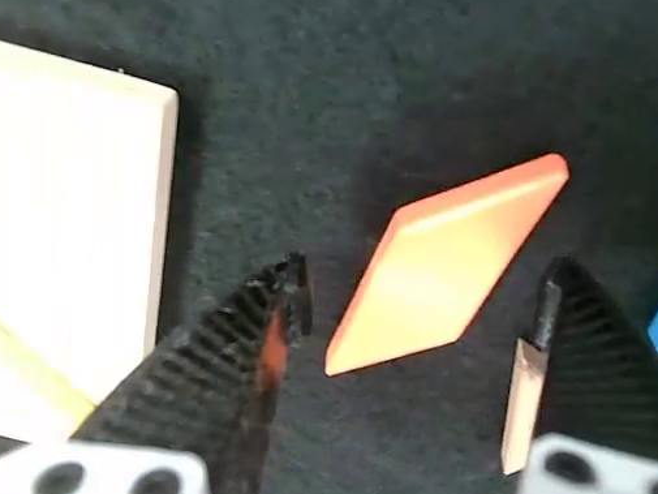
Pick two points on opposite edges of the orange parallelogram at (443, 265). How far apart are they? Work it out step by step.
Physical size ≈ 2.7 cm
Edge pixels: (388, 227), (486, 294)
Apparent size = √((486 - 388)² + (294 - 227)²) = 119 px
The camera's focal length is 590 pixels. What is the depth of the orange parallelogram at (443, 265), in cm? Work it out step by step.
Distance from the camera = focal length × physical size / apparent size = 590 × 2.7 / 119 = 13.4 cm
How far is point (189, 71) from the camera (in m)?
0.11
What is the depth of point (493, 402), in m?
0.16
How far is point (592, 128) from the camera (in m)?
0.12
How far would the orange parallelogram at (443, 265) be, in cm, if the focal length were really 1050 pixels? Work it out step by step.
Distance from the camera = focal length × physical size / apparent size = 1050 × 2.7 / 119 = 23.8 cm
